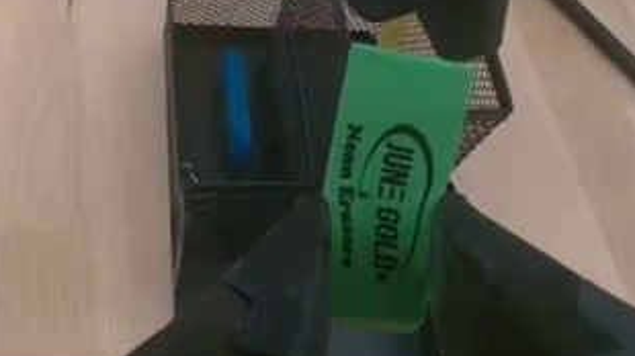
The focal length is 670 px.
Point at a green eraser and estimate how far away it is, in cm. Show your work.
Pixel: (382, 183)
Endpoints: (359, 324), (413, 53)
Apparent size = √((413 - 359)² + (324 - 53)²) = 276 px
Physical size ≈ 4.1 cm
Distance = focal length · physical size / apparent size = 670 · 4.1 / 276 = 10.0 cm
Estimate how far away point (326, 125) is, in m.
0.299
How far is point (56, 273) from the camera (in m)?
0.249
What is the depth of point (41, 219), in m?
0.257
